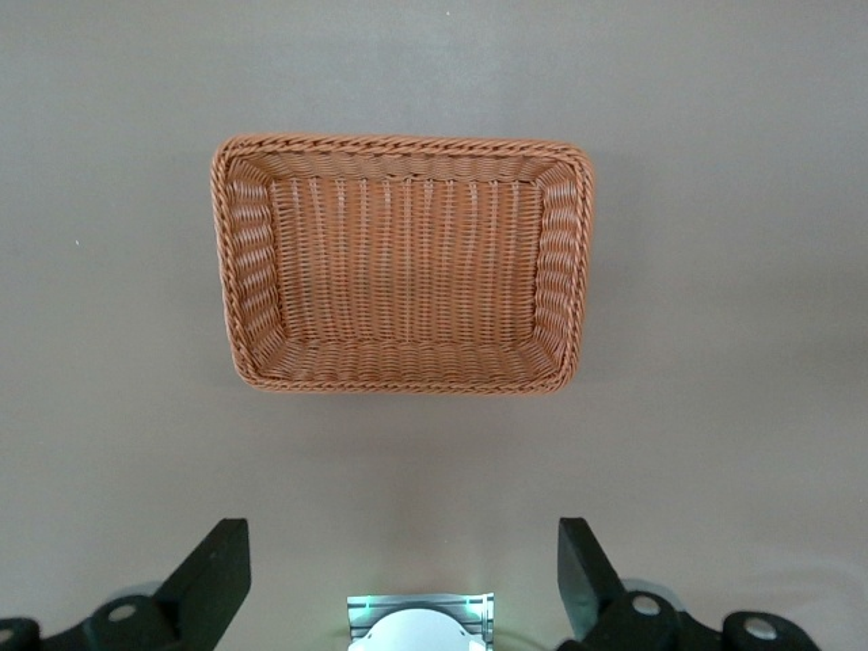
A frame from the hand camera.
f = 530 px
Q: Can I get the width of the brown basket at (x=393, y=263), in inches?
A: 9.4 inches
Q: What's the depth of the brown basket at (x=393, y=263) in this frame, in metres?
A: 0.546 metres
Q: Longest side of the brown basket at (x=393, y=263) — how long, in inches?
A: 13.4 inches
